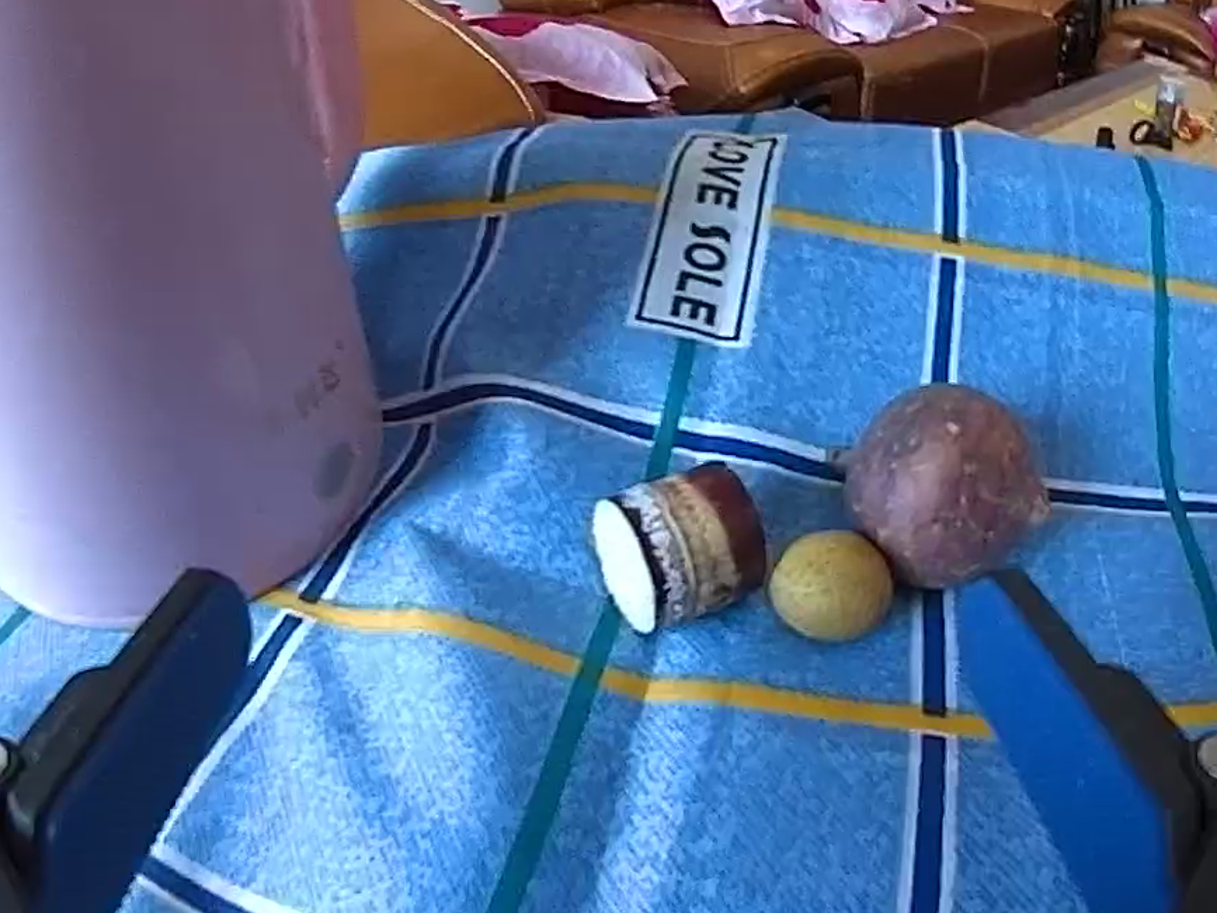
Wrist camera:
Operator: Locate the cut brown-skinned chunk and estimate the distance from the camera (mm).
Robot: [682, 548], 180 mm
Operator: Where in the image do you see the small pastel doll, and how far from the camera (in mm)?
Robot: I can't see the small pastel doll here.
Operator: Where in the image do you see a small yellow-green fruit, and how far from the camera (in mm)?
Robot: [830, 583], 177 mm
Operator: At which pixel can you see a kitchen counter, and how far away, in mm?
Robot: I'd need a view that shows the kitchen counter, and this one doesn't.
